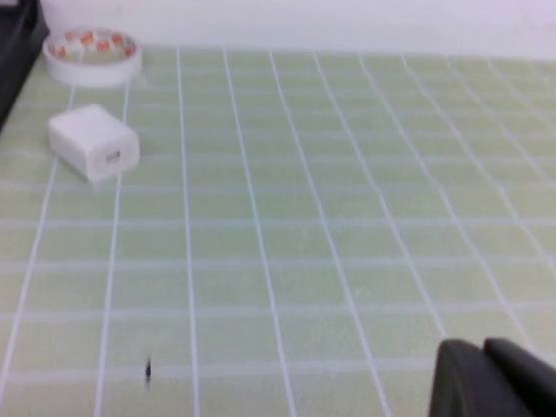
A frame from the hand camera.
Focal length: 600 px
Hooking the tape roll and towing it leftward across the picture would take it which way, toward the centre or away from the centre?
away from the centre
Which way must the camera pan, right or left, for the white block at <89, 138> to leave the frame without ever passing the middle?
right
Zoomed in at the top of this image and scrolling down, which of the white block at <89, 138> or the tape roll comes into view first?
the tape roll
